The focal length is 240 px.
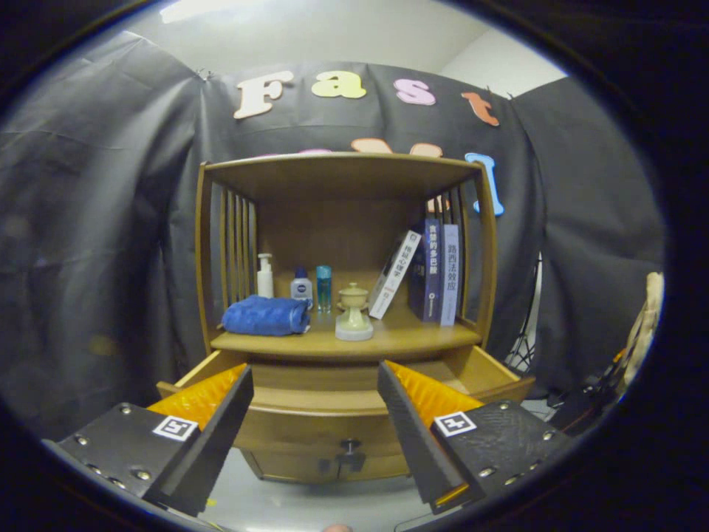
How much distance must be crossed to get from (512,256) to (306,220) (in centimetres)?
85.8

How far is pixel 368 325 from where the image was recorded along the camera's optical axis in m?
0.472

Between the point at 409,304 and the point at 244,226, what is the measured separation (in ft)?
1.760

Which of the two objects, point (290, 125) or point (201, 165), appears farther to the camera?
point (290, 125)

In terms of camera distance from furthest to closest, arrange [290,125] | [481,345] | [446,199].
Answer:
[290,125]
[446,199]
[481,345]

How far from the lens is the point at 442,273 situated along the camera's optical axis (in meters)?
0.528

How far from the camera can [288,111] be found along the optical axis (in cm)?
79.0

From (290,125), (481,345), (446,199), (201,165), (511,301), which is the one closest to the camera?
(201,165)

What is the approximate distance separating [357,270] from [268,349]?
42.9cm

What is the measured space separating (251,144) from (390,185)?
0.599 m

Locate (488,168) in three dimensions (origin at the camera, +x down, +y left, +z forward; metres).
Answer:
(-0.495, -0.618, 0.878)

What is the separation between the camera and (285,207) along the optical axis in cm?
72.2

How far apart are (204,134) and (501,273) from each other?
1.394 meters

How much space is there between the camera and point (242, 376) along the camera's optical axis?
4.52 inches

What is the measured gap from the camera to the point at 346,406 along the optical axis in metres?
0.371

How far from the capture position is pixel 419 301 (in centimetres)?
60.4

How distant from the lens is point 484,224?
42.4 cm

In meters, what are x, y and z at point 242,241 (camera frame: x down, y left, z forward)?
(-0.078, 0.291, 0.585)

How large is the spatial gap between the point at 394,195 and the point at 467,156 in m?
0.532

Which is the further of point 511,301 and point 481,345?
point 511,301

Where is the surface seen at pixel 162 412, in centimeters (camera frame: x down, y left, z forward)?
(7.3, 8.0, 5.9)

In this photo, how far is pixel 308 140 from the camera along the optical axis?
2.593 ft

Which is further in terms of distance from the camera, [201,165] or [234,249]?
[234,249]
